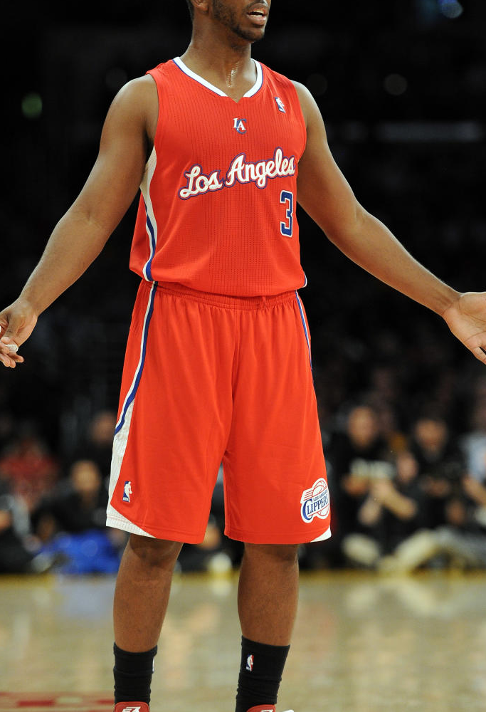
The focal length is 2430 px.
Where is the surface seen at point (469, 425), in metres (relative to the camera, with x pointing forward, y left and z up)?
(22.24, -2.08, -0.63)

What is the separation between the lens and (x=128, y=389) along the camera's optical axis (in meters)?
5.66

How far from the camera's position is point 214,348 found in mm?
5563

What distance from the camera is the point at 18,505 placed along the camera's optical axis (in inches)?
744

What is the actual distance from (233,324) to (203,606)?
8.18 meters

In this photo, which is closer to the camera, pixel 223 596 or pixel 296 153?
pixel 296 153

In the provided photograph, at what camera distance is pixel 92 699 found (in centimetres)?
774

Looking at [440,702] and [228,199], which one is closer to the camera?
[228,199]

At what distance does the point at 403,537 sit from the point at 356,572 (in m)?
0.46

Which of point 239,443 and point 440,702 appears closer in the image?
point 239,443

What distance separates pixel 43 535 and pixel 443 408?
4499 mm

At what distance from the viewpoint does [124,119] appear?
18.4 ft

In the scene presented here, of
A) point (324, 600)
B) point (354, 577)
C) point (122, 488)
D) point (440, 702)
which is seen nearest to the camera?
point (122, 488)

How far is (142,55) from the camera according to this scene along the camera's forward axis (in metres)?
35.2

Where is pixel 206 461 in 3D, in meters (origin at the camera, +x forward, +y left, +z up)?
(5.53, 0.08, -0.24)

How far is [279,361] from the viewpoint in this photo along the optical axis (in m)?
5.64

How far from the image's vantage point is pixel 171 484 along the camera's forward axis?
5.48 meters

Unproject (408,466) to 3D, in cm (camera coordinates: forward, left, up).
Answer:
(1896, -129, -86)

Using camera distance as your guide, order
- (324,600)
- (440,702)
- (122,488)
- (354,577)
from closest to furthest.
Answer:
(122,488)
(440,702)
(324,600)
(354,577)

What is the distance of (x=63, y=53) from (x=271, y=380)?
3166cm

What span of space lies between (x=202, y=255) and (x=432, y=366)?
20.7 meters

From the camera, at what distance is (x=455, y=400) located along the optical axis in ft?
77.1

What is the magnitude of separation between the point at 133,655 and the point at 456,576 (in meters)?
12.2
